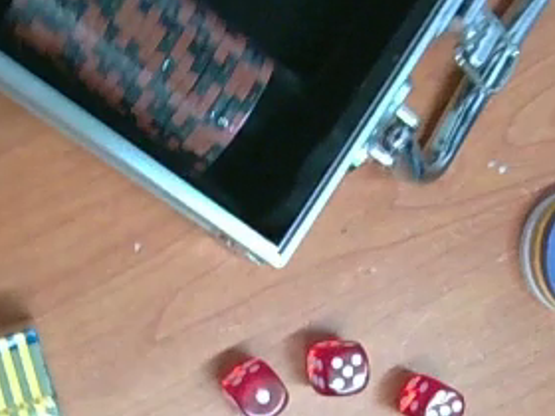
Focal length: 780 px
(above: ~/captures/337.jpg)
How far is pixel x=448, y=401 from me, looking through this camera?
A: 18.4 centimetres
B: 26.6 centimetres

B

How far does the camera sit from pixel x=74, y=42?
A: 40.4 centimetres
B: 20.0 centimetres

B

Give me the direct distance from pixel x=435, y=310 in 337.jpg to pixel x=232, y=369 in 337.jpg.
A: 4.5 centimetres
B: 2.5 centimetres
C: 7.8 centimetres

C

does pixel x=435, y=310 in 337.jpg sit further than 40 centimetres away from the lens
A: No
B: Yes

A

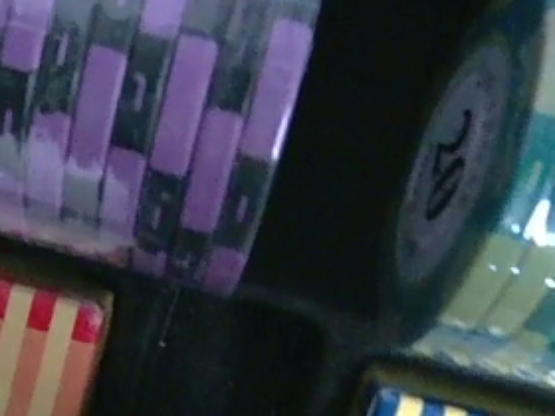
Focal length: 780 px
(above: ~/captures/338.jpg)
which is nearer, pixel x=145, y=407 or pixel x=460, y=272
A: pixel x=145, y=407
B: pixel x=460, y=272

B

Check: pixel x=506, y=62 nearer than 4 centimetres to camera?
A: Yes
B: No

B

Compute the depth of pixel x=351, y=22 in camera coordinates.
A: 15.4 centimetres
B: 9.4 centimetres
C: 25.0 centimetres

B

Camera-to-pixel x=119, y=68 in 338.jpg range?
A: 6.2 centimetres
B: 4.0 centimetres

A

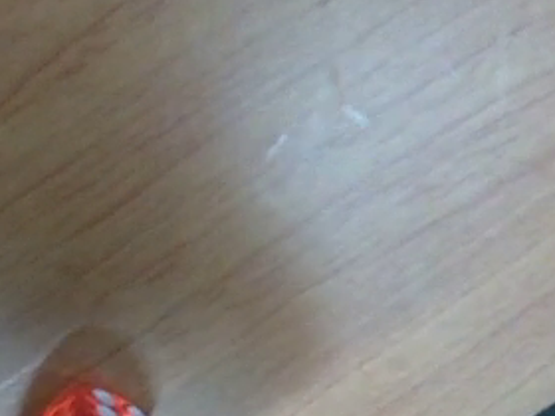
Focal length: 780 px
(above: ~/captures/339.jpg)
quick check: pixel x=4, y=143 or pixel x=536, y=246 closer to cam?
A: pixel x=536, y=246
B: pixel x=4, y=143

B

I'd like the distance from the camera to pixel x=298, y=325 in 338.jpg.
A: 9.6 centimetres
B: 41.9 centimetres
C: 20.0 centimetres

A

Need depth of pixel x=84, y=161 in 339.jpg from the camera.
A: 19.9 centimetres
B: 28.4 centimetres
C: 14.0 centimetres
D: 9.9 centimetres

D

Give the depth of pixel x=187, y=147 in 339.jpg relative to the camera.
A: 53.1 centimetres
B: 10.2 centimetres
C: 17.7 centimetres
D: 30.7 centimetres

B

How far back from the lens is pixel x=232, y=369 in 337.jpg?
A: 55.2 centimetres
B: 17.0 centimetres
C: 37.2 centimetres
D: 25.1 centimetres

D

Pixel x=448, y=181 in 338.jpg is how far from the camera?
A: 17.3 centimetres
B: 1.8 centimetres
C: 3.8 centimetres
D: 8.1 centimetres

D

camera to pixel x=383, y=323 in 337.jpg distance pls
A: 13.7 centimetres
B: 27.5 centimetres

B

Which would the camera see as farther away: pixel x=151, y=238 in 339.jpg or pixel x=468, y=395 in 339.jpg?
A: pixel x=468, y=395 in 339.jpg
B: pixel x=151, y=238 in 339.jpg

A

